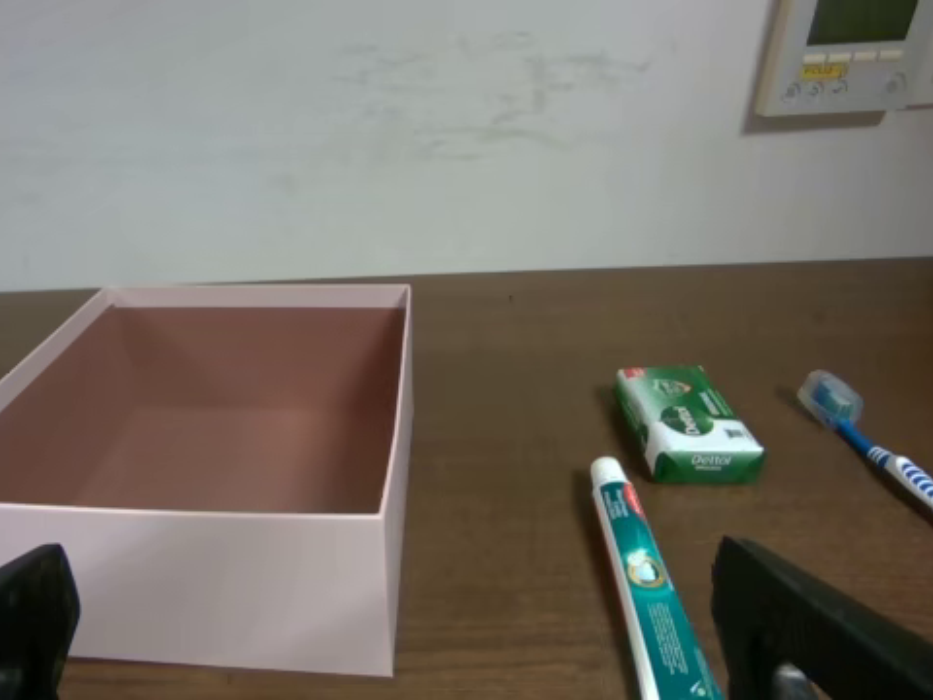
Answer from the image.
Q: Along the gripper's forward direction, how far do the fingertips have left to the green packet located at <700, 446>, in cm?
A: Around 22 cm
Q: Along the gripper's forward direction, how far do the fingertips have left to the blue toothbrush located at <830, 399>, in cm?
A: Around 27 cm
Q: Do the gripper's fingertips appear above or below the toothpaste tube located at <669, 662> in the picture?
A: Above
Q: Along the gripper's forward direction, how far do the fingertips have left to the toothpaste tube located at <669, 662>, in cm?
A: Around 10 cm
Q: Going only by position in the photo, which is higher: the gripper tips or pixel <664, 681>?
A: The gripper tips
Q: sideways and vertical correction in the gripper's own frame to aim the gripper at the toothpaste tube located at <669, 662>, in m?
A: Right by 0.11 m and down by 0.14 m
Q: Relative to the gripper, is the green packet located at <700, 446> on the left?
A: No
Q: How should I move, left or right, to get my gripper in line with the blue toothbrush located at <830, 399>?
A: Right
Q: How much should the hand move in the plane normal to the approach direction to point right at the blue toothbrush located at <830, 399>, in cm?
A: Right by 28 cm and down by 12 cm
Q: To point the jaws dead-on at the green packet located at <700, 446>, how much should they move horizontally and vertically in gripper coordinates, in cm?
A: Right by 17 cm and down by 12 cm
